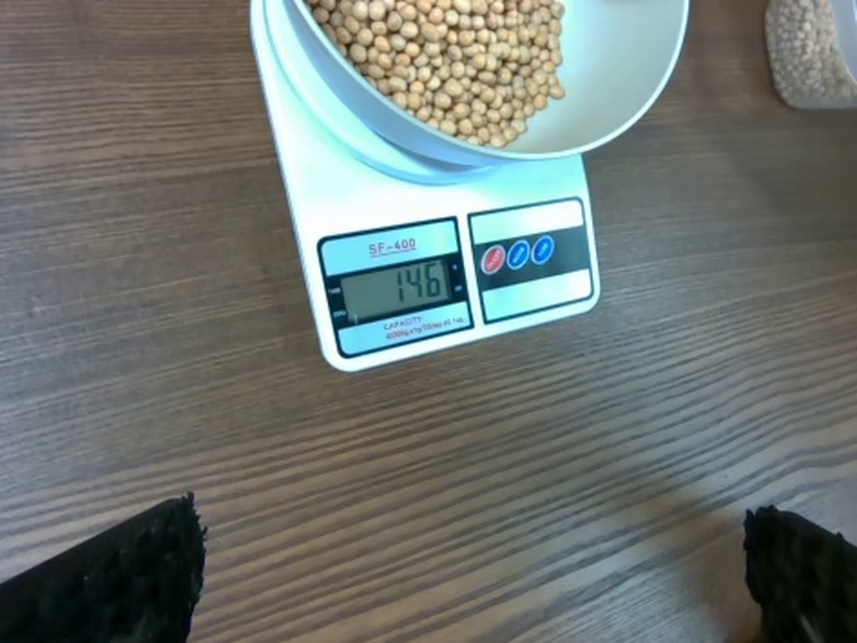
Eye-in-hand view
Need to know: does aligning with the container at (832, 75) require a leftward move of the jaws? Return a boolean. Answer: False
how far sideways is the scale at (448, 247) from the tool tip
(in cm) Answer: 1.9 cm to the left
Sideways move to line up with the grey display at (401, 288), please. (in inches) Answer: 1.6 in to the left
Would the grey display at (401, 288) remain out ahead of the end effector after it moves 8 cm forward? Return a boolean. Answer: True
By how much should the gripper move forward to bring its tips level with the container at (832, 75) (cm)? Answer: 32.2 cm
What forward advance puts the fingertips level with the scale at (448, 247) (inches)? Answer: 7.9 in
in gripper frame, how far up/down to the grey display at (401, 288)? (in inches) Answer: 1.3 in down
